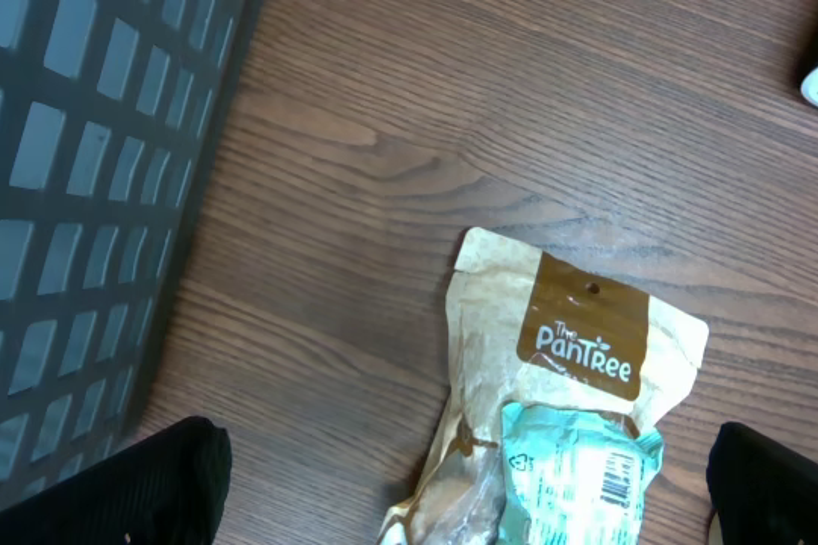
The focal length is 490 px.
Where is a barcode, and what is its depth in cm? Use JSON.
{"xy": [620, 462], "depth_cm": 23.7}
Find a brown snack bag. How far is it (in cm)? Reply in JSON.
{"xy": [567, 341], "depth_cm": 25.7}
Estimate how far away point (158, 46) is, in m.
0.19
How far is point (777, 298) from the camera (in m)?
0.29
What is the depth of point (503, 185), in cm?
28.8
